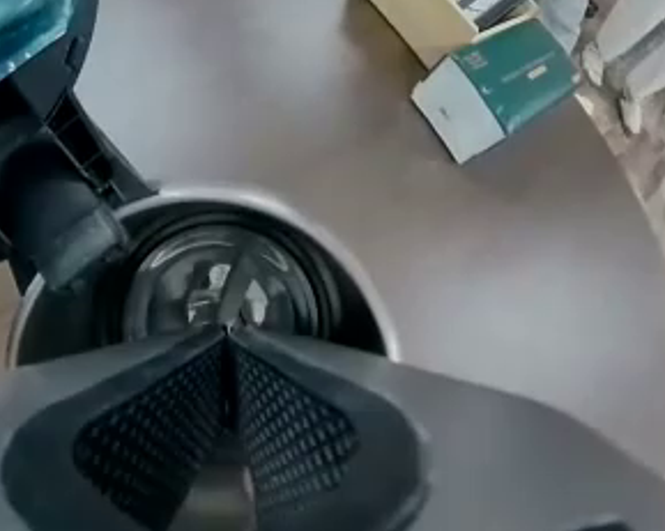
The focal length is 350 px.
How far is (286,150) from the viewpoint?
0.986ft

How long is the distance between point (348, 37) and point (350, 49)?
0.053ft

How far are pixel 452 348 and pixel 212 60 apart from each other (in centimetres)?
35.5

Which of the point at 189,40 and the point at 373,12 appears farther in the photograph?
the point at 373,12

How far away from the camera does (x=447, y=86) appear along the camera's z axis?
0.293 m

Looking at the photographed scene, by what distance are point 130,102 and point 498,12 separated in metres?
0.395

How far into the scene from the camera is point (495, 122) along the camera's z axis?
0.276 meters

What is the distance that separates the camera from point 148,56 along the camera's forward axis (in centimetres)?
26.8

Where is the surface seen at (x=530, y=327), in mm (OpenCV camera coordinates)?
(198, 68, 357)

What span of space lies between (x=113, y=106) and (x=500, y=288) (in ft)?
1.354

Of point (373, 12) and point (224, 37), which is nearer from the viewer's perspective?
point (224, 37)

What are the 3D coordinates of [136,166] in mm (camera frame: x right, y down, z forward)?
(-169, -81, 261)

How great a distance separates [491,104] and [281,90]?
0.190 meters

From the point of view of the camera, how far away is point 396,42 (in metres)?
0.345

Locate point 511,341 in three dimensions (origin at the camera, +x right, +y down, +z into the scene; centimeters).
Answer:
(17.4, 7.8, 34.9)

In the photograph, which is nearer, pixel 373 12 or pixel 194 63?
pixel 194 63

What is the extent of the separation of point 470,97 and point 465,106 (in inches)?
0.43

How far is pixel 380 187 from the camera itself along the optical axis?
32.1 cm

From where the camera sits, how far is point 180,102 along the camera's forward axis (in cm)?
27.6

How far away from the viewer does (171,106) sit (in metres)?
0.273

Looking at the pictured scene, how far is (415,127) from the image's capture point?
338mm
